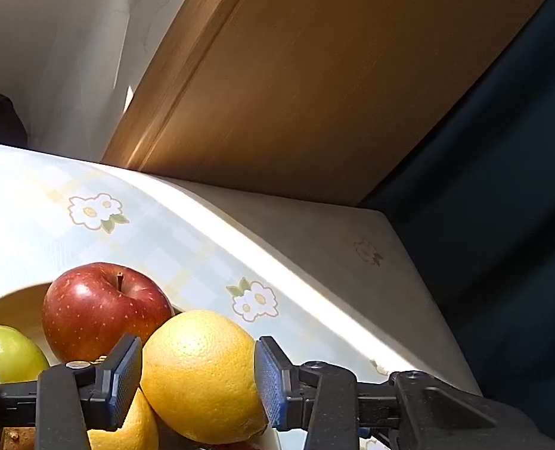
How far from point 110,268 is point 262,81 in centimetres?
22.4

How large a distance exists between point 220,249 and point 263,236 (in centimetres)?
5.9

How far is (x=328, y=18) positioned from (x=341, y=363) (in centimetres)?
28.2

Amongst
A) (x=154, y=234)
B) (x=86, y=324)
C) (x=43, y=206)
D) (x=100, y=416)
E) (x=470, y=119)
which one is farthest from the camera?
(x=470, y=119)

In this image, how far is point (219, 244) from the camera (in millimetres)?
356

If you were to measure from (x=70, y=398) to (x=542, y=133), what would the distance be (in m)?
0.559

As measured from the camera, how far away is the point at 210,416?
0.533 ft

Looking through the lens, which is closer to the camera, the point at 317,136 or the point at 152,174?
the point at 152,174

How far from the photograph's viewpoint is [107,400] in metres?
0.091

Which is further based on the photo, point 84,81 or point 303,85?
point 84,81

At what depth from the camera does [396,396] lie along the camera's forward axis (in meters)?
0.096

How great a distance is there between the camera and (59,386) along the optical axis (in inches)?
3.28

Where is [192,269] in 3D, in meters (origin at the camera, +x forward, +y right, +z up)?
(0.321, -0.063, -0.033)

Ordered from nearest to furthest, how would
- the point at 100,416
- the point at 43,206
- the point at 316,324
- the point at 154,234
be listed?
1. the point at 100,416
2. the point at 43,206
3. the point at 154,234
4. the point at 316,324

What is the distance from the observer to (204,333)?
0.174m

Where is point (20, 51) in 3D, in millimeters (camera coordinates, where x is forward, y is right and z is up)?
(774, -533, 383)

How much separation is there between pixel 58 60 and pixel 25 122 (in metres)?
0.235

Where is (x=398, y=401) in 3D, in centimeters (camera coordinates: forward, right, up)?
(9.4, 2.9, -4.0)

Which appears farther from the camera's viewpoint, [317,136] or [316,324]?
[317,136]

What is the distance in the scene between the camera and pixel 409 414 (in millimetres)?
82

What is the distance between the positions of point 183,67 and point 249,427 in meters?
0.269

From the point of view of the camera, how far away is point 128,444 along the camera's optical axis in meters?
0.153

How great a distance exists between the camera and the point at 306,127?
42.6 centimetres
